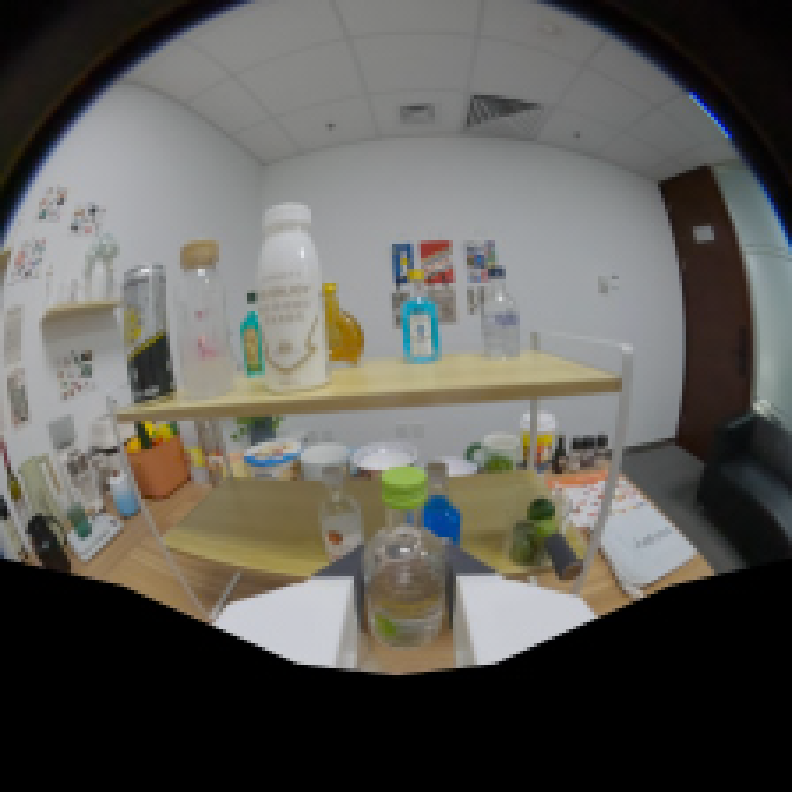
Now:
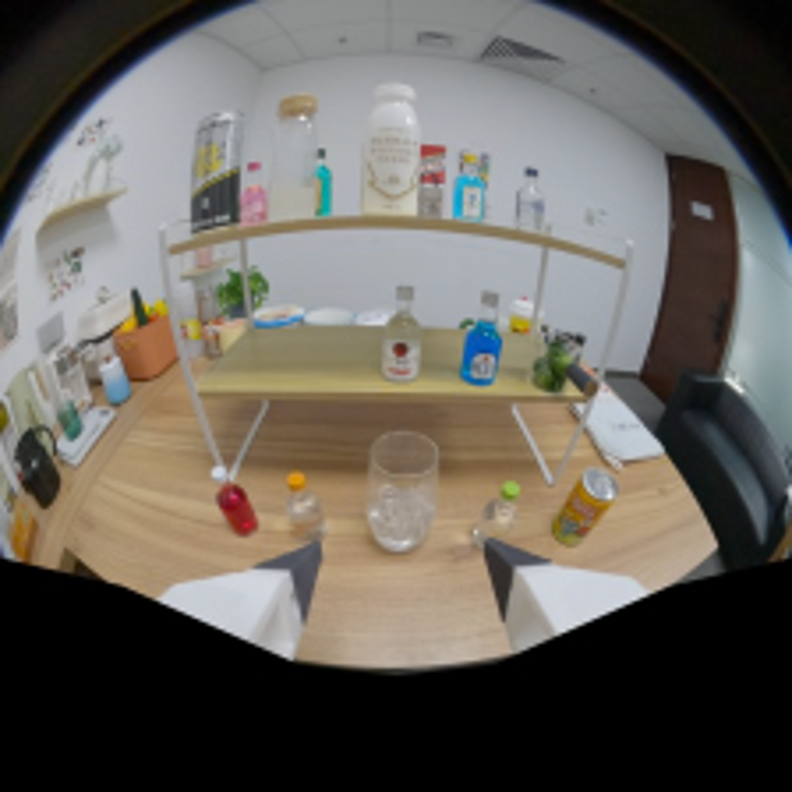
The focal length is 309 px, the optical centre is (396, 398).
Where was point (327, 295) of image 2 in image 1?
hidden
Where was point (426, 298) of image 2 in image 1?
hidden
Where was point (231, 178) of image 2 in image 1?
[157, 344]
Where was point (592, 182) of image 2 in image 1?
[598, 245]
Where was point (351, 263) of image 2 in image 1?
hidden
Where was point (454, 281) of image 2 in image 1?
hidden
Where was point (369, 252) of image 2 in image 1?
hidden
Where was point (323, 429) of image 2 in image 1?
hidden
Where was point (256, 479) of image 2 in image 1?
hidden
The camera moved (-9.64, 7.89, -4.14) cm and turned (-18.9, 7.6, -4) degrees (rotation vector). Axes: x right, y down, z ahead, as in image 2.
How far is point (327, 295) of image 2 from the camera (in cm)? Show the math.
In image 1: hidden, so can't triangulate
Depth ≈ 203.2 cm
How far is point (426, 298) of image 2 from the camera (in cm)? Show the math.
In image 1: hidden, so can't triangulate
Depth ≈ 206.6 cm
